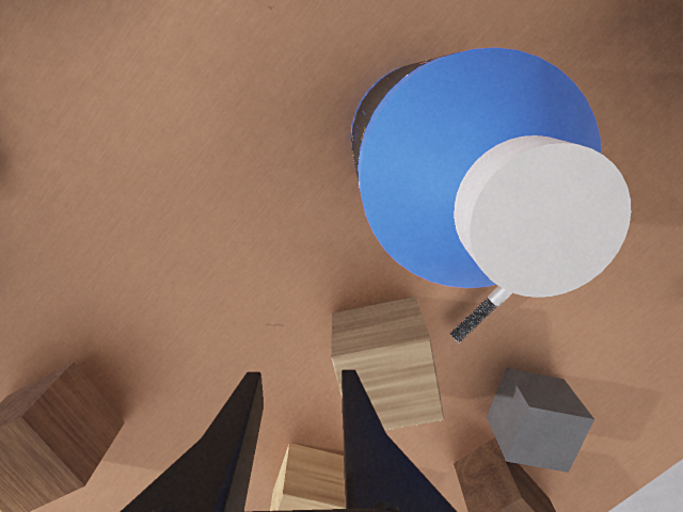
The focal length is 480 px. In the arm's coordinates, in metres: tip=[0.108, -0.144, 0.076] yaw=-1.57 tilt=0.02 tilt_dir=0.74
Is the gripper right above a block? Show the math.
Block: pixel (390, 361)
Where the gripper would land: (318, 248)
Offset right in the image ≈ 0.034 m
Offset up in the image ≈ -0.040 m
Image right, in the arm's axes = (cos(yaw), sin(yaw)) = (cos(-1.57), sin(-1.57)) = (0.001, -1.000)
Image up, in the arm's axes = (-sin(yaw), cos(yaw)) = (1.000, 0.001)
Move = offset right × image right + offset up × image up = 0.034 × (0.001, -1.000) + (-0.040) × (1.000, 0.001) = (-0.040, -0.034) m
New position = tip + move = (0.108, -0.144) + (-0.040, -0.034) = (0.068, -0.178) m
Length of the move = √((-0.040)² + (-0.034)²) = 0.052 m
Lined up (within 0.02 m)? 0.052 ≥ 0.02, so no
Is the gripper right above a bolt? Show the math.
Bolt: pixel (480, 314)
Where the gripper would land: (318, 248)
Offset right in the image ≈ 0.085 m
Offset up in the image ≈ -0.034 m
Image right, in the arm's axes = (cos(yaw), sin(yaw)) = (cos(-1.57), sin(-1.57)) = (0.001, -1.000)
Image up, in the arm's axes = (-sin(yaw), cos(yaw)) = (1.000, 0.001)
Move = offset right × image right + offset up × image up = 0.085 × (0.001, -1.000) + (-0.034) × (1.000, 0.001) = (-0.034, -0.085) m
New position = tip + move = (0.108, -0.144) + (-0.034, -0.085) = (0.074, -0.229) m
Length of the move = √((-0.034)² + (-0.085)²) = 0.092 m
Lined up (within 0.02 m)? 0.092 ≥ 0.02, so no
